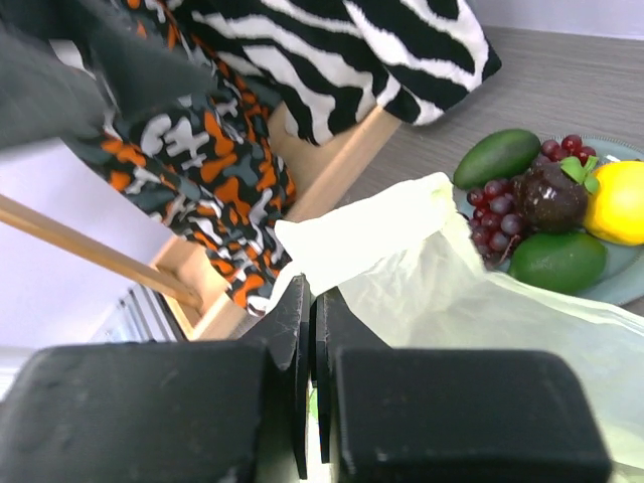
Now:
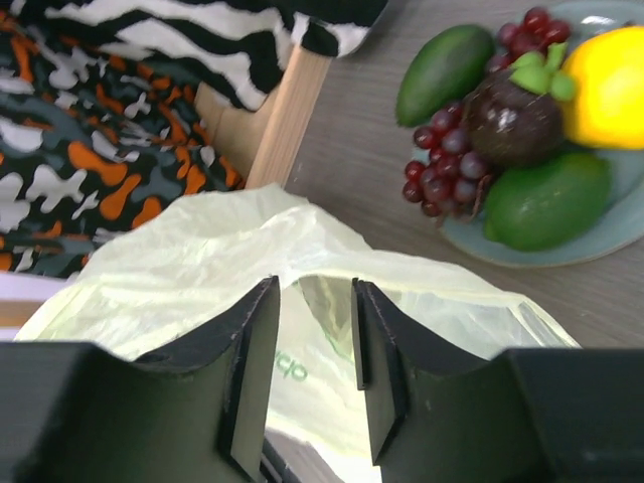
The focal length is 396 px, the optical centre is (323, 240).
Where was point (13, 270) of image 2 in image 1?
[124, 192]
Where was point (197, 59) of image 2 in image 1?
[295, 89]
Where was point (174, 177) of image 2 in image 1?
[256, 169]
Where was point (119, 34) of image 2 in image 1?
[245, 50]
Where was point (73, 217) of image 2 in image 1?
[183, 168]
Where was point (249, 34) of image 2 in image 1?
[347, 86]
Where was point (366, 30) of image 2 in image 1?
[441, 112]
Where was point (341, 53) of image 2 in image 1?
[416, 122]
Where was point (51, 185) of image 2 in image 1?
[184, 136]
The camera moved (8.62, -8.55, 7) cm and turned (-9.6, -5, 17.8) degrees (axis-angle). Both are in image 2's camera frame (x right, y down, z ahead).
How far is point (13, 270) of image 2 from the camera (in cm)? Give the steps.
Same point in image 1: (124, 192)
Lens distortion: small
Corrected for the turn = (124, 192) rotated by (9.6, 5, -17.8) degrees = (146, 185)
Disparity in x = 146 - 13 = 133 px
Pixels from centre = 146 - 323 = -177 px
Depth = (focal length * move right - pixels from centre * move ahead) / disparity = (396 * 8.62 - (-177) * 7) / 133 = (3413.52 - (-1239)) / 133 = 4652.52 / 133 = 35.0 cm
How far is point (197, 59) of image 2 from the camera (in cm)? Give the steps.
Same point in image 1: (295, 89)
Lens distortion: small
Corrected for the turn = (295, 89) rotated by (9.6, 5, -17.8) degrees = (269, 22)
Disparity in x = 269 - 197 = 72 px
Pixels from centre = 269 - 323 = -54 px
Depth = (focal length * move right - pixels from centre * move ahead) / disparity = (396 * 8.62 - (-54) * 7) / 72 = (3413.52 - (-378)) / 72 = 3791.52 / 72 = 52.7 cm
